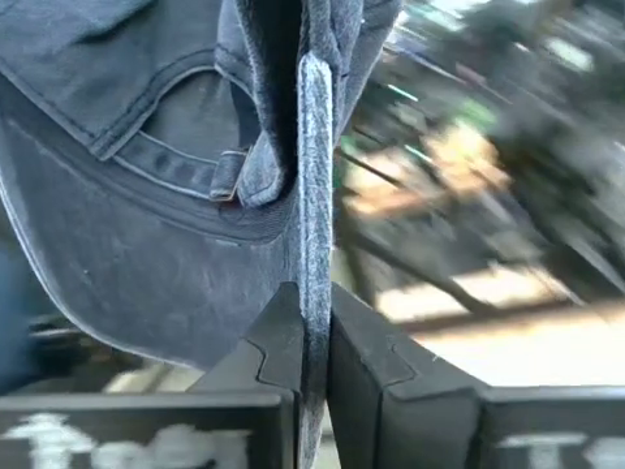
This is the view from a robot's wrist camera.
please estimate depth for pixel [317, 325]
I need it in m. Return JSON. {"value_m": 0.086}
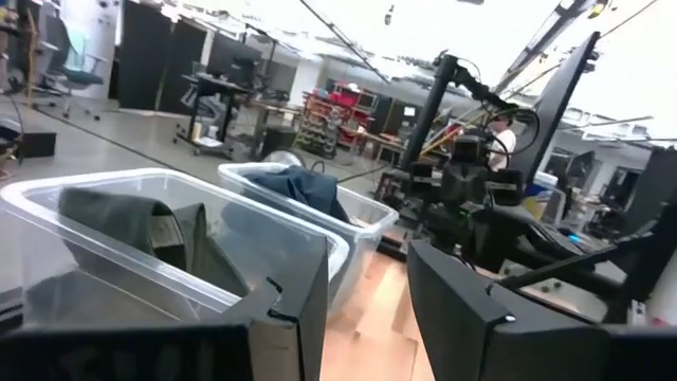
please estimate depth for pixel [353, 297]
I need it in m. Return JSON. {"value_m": 0.489}
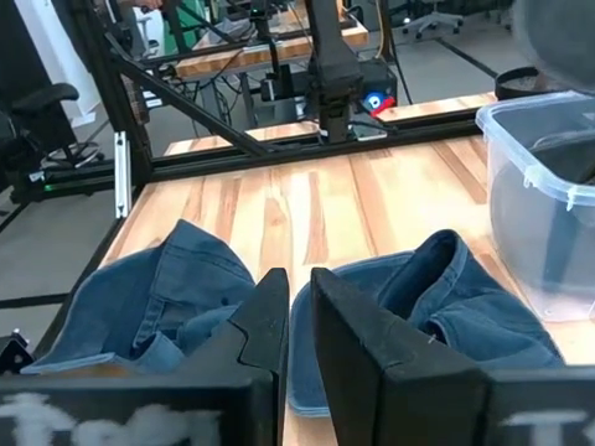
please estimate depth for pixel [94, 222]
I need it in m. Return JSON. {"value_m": 2.415}
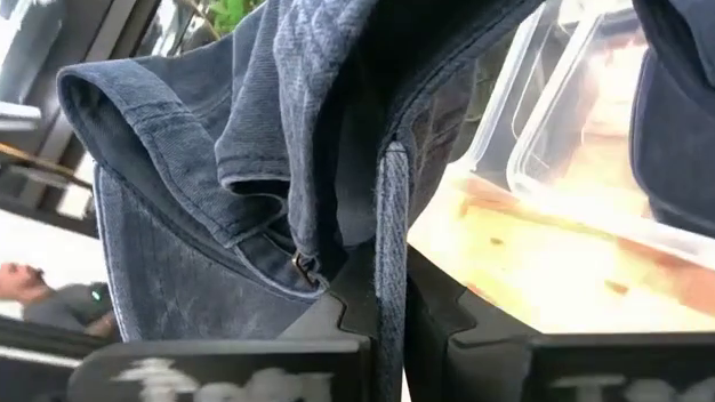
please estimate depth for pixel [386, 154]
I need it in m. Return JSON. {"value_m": 0.070}
